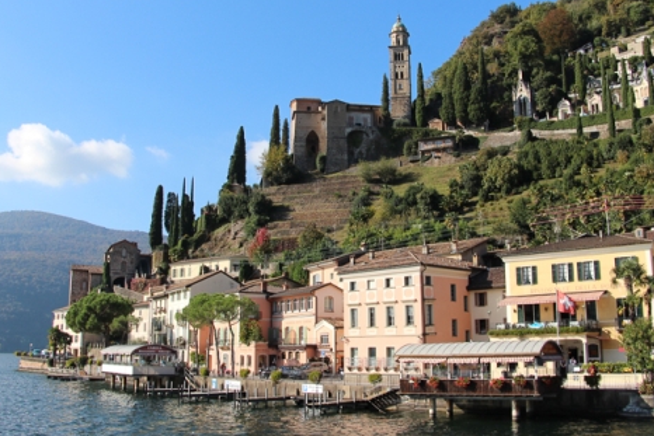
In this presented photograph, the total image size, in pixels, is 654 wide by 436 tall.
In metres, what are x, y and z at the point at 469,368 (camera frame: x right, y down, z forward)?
(8.12, 8.56, 40.24)

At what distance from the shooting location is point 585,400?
123ft

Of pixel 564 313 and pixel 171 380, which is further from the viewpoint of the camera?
pixel 171 380

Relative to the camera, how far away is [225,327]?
231 ft

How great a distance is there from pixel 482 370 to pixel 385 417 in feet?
20.9

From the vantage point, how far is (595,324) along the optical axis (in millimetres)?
44479

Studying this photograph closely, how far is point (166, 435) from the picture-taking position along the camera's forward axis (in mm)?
38237

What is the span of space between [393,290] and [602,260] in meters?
14.5

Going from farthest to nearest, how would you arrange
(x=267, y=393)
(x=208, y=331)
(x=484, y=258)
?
(x=208, y=331) > (x=484, y=258) > (x=267, y=393)

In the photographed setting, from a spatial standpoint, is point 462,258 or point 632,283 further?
point 462,258

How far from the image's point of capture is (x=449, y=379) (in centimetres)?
3880

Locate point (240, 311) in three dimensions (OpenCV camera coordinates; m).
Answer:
(-7.76, 8.46, 63.84)

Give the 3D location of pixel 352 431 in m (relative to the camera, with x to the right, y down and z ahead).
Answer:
(1.34, 11.02, 36.62)

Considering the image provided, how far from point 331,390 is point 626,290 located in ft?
66.3

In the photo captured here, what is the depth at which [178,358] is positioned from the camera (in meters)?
76.4

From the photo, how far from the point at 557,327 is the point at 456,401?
8.64 m

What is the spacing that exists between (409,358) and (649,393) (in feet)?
43.7

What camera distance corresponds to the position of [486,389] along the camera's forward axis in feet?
122

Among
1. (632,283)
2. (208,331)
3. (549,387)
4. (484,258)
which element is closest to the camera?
(549,387)

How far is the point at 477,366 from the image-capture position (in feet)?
131

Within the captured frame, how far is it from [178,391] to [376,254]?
21.1 m

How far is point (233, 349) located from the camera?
6717 centimetres

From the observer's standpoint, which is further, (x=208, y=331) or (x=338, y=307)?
(x=208, y=331)
